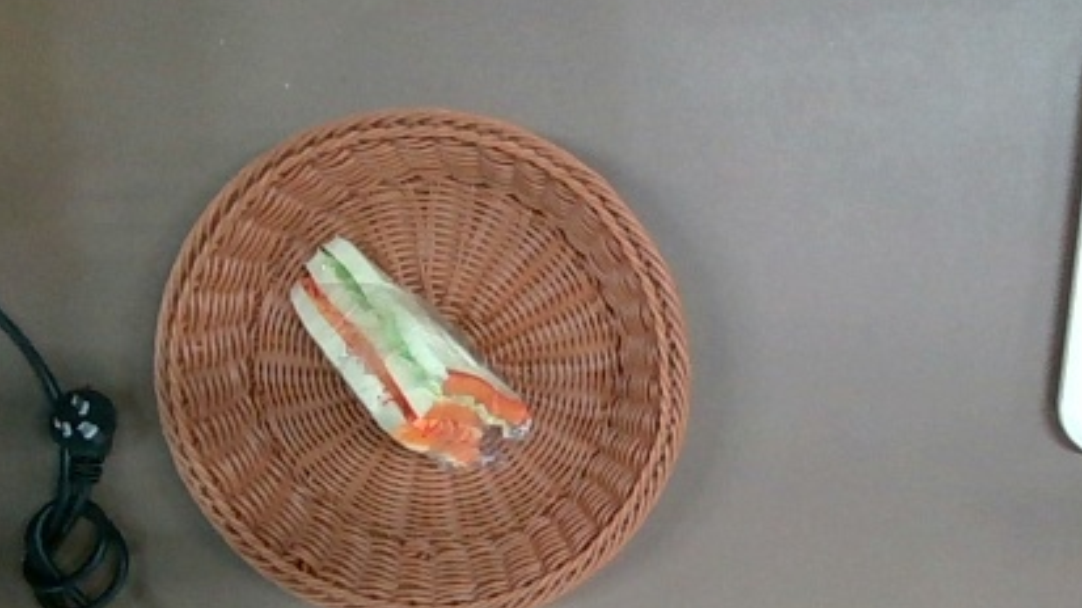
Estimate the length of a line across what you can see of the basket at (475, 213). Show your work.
Actual size ≈ 29.0 cm
Edges: (155, 369), (687, 369)
Apparent size = 687 - 155 = 532 px
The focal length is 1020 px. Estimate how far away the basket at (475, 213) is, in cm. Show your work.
Depth = focal length · actual size / apparent size = 1020 · 29.0 / 532 = 55.6 cm
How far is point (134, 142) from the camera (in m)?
0.585
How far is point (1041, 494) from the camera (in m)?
0.650
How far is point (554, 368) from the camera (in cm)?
60.6
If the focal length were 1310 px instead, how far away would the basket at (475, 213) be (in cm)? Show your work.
Depth = focal length · actual size / apparent size = 1310 · 29.0 / 532 = 71.4 cm
